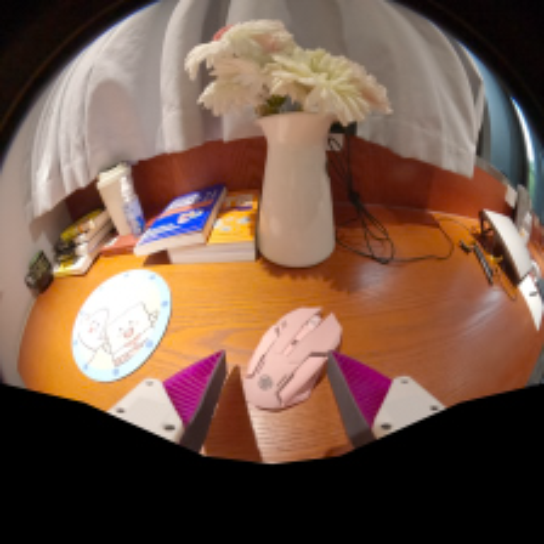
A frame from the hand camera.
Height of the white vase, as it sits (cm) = 20.9
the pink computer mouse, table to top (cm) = 4.0
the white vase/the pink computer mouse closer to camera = pink computer mouse
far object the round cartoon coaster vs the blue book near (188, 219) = blue book
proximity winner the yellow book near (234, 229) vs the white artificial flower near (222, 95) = white artificial flower
